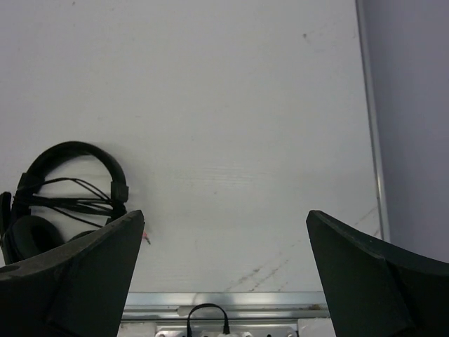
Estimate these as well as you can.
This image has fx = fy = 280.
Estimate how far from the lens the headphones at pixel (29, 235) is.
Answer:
~13.7 in
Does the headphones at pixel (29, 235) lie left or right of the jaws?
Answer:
left
